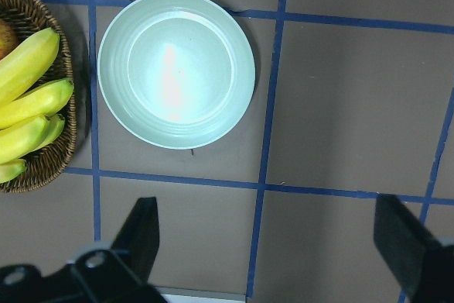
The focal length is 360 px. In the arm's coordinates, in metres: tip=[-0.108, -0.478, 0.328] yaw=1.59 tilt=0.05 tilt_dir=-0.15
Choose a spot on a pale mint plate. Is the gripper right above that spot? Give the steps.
Pale mint plate: pixel (175, 62)
Where the gripper would land: (256, 84)
Error right in the image ≈ -0.102 m
Error up in the image ≈ 0.029 m
Image right, in the arm's axes = (cos(yaw), sin(yaw)) = (cos(1.59), sin(1.59)) = (-0.019, 1.000)
Image up, in the arm's axes = (-sin(yaw), cos(yaw)) = (-1.000, -0.019)
Move = error right × image right + error up × image up = -0.102 × (-0.019, 1.000) + 0.029 × (-1.000, -0.019) = (-0.027, -0.103) m
Target = tip + move = (-0.108, -0.478) + (-0.027, -0.103) = (-0.135, -0.581) m
Distance to move = √((-0.027)² + (-0.103)²) = 0.106 m
Lined up (within 0.02 m)? 0.106 ≥ 0.02, so no
